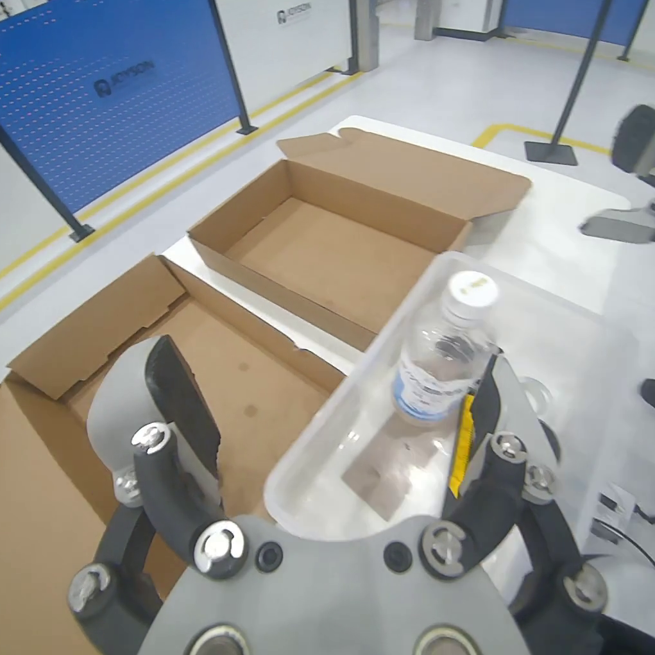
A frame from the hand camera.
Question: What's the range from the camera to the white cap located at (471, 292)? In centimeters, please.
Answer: 18.2 centimeters.

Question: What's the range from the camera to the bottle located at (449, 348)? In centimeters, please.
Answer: 20.9 centimeters.

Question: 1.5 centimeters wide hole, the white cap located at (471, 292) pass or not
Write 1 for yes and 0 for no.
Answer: 0

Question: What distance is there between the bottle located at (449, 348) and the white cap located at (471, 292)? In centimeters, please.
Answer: 4.4 centimeters.

